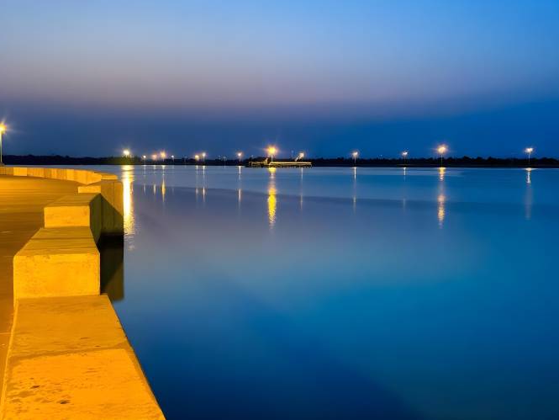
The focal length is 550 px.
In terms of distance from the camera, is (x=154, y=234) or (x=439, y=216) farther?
(x=439, y=216)

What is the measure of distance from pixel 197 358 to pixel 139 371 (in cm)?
595

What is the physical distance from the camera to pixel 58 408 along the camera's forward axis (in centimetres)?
305

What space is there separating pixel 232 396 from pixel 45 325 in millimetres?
3964

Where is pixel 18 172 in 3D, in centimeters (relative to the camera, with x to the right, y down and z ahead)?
(-2678, -380, 5591)

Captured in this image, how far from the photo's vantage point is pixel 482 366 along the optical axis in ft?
29.9

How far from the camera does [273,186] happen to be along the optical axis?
70933 mm

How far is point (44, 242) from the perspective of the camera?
696 centimetres

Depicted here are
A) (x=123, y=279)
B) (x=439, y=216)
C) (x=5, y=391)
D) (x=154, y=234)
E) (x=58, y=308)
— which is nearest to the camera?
(x=5, y=391)

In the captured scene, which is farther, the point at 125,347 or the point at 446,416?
the point at 446,416

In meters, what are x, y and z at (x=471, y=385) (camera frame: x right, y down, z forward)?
(2.89, 2.64, 8.25)

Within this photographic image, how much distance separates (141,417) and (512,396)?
6.68m

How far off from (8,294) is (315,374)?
4.76 meters

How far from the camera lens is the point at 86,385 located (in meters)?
3.35

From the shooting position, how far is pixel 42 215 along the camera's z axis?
1679 centimetres

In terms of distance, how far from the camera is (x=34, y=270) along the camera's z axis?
5794 millimetres

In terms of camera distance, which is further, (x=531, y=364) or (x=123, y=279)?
(x=123, y=279)

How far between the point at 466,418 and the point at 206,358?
14.0 feet

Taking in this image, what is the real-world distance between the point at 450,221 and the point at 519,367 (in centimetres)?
2309

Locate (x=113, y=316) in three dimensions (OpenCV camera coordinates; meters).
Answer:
(-1.46, 0.94, 4.81)

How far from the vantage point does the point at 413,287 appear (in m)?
14.9

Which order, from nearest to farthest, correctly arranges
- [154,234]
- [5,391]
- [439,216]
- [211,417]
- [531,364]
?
[5,391]
[211,417]
[531,364]
[154,234]
[439,216]

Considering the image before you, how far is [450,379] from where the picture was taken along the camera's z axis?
27.9 ft
